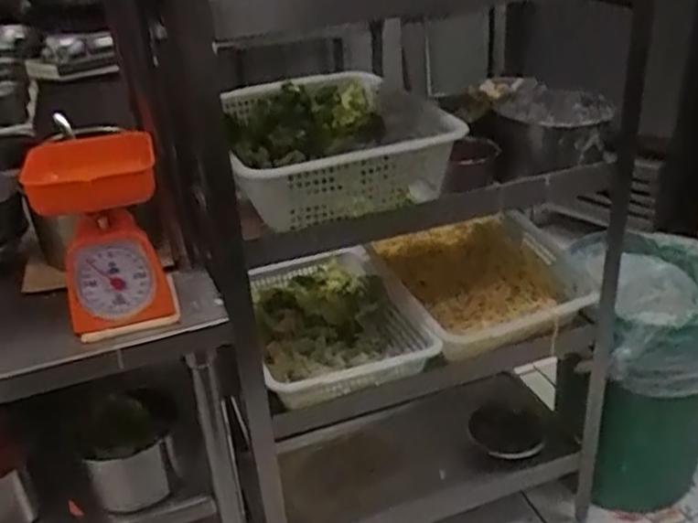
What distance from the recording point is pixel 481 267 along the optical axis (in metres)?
1.492

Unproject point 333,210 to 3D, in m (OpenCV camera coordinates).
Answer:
(-0.023, -0.074, 1.066)

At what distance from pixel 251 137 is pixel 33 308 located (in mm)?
409

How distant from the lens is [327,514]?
5.404 feet

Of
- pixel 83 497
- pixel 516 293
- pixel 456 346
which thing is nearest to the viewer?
pixel 83 497

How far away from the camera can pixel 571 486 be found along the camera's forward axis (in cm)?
160.9

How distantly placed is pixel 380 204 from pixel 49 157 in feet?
1.495

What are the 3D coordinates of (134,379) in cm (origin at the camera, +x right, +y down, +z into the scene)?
(-34.8, 19.3, 119.1)

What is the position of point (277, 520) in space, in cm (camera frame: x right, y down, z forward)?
(-16.2, 58.8, 166.2)

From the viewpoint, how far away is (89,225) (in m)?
0.950

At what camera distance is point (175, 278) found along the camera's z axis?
101.0cm

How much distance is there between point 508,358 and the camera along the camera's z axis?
137.5 cm

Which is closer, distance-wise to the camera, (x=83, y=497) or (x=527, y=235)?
(x=83, y=497)

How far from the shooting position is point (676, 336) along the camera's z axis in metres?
1.450

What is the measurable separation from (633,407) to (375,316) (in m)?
0.603

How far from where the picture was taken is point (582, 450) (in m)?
1.556

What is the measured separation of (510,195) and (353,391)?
421mm

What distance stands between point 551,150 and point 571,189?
8.7 centimetres

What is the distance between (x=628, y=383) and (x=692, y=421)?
0.239m

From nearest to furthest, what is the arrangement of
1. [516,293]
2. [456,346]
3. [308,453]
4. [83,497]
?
[83,497] → [456,346] → [516,293] → [308,453]

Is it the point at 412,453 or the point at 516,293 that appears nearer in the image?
the point at 516,293

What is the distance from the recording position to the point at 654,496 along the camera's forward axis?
1767mm

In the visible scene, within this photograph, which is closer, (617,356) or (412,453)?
(617,356)
